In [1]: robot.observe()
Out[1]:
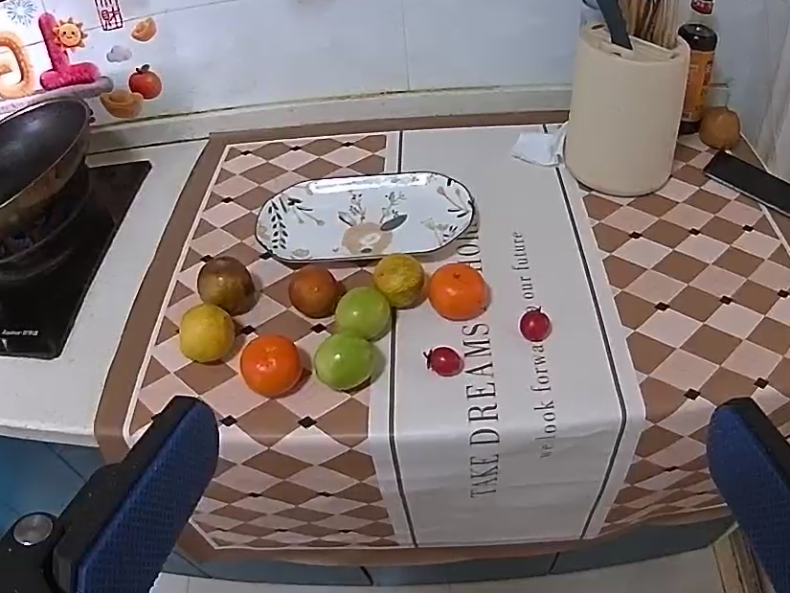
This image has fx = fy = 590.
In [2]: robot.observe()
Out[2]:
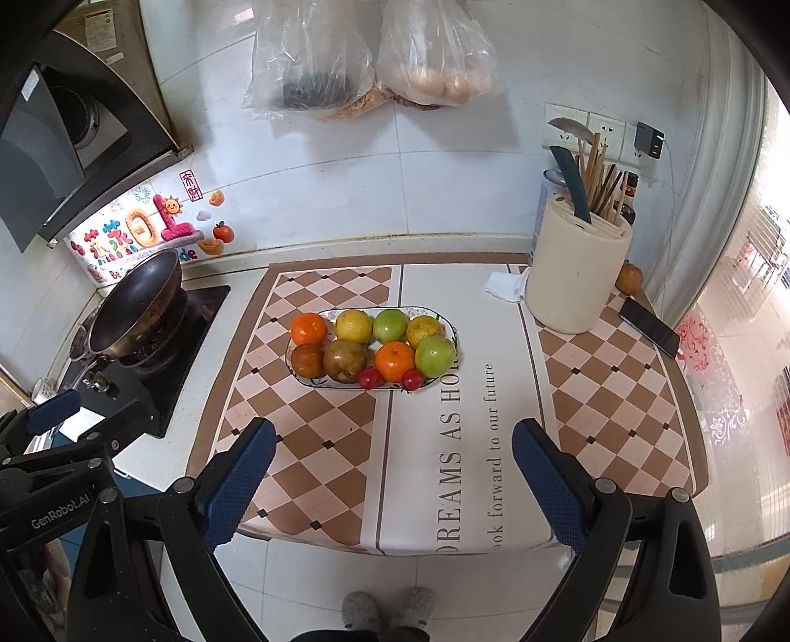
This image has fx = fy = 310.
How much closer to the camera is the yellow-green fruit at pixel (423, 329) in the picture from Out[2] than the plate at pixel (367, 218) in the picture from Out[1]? 31.4 centimeters
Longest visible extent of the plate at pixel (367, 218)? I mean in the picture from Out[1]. Approx. 28.4 centimeters
